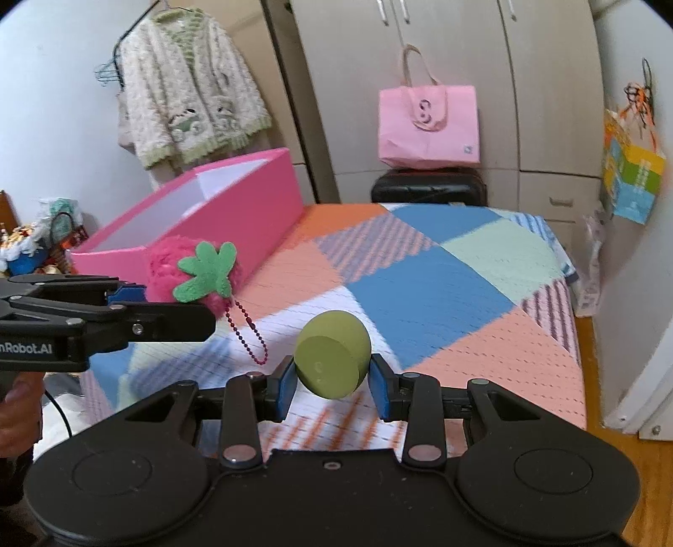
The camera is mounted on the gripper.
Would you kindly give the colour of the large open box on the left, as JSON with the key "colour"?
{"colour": "pink"}
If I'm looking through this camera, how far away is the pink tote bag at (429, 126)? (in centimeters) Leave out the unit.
82.6
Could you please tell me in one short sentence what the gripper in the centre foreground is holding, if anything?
It is holding a rounded, olive-green object with a flat end between its two jaws.
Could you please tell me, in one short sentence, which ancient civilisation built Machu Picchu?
Machu Picchu was built by the Inca civilisation.
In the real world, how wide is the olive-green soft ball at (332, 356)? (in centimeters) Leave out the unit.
3.3
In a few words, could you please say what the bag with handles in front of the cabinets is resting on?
A black case
